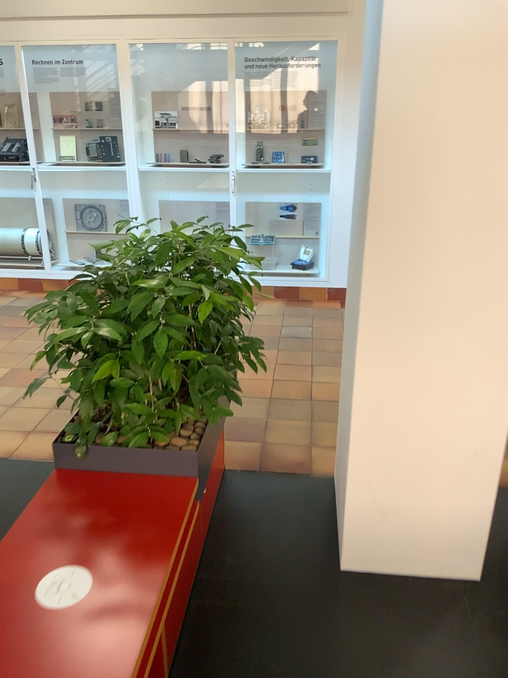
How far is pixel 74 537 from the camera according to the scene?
5.23ft

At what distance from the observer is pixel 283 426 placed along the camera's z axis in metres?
3.03

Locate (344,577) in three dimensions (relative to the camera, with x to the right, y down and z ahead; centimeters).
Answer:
(33, 89, 204)

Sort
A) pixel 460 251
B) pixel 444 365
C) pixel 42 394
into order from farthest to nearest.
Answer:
pixel 42 394, pixel 444 365, pixel 460 251

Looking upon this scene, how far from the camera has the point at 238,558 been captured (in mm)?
2129

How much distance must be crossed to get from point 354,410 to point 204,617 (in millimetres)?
858

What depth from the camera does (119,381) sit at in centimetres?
177

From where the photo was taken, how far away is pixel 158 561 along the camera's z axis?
152cm

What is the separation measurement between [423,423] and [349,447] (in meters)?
0.25

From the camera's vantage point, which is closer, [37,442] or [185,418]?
[185,418]

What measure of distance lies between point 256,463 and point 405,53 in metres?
1.90

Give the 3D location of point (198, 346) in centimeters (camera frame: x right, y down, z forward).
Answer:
(-21, 6, 220)

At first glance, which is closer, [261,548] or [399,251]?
[399,251]

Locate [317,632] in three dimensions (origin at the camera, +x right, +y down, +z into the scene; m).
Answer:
(0.21, 0.98, 1.83)

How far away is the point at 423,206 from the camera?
5.14ft

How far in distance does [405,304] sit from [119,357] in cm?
91

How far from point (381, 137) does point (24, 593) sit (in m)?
1.50

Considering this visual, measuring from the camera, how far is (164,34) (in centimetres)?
448

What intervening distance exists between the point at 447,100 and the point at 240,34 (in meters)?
3.46

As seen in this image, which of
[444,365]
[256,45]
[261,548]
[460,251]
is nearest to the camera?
[460,251]

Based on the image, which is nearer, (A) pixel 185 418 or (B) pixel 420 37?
(B) pixel 420 37

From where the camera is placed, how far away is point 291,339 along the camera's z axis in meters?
4.21

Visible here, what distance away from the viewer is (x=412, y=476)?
1.89 meters
